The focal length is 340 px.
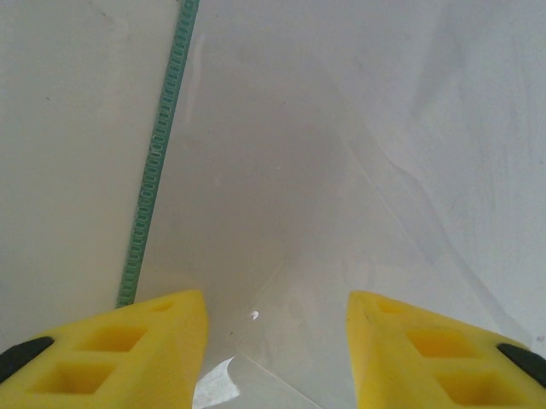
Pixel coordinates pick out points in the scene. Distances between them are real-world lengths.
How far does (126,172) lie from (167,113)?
0.059ft

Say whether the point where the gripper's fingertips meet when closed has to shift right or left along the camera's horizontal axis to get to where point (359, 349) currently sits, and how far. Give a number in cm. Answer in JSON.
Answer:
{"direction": "right", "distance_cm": 2.1}

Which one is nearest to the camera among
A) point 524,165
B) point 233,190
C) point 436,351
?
point 436,351

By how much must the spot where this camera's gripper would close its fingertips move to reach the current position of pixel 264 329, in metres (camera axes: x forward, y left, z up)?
(0.006, 0.003, -0.009)

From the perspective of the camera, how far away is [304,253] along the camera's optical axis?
0.106 m

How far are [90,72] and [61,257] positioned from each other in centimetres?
4.4

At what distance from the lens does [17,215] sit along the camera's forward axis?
0.073 meters

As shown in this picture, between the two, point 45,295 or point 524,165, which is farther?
point 524,165

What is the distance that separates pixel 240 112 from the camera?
0.093m

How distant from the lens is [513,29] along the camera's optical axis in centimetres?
14.1

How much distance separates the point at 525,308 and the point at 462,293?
2.03 inches

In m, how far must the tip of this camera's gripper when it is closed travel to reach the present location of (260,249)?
0.017

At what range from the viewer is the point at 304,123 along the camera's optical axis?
0.102 meters

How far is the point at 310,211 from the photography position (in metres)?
0.106

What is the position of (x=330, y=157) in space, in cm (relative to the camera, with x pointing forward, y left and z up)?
(10.7, -1.9, 1.5)

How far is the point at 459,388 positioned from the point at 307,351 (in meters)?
0.058

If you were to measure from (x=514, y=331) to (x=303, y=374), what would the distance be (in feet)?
0.397

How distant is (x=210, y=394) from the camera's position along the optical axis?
0.310 feet

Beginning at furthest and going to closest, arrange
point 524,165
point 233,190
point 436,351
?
point 524,165
point 233,190
point 436,351

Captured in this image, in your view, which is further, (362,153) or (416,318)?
(362,153)

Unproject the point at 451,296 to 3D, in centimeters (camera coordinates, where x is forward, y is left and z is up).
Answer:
(14.0, -7.6, -3.9)

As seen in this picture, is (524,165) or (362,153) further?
(524,165)

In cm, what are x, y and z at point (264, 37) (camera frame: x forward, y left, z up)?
(9.4, 0.2, 4.7)

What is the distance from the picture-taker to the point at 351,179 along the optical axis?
11.2cm

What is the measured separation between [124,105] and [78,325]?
0.051 m

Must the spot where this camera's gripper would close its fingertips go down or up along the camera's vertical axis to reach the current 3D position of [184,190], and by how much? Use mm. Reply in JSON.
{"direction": "up", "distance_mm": 33}

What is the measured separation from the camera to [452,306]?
0.141 meters
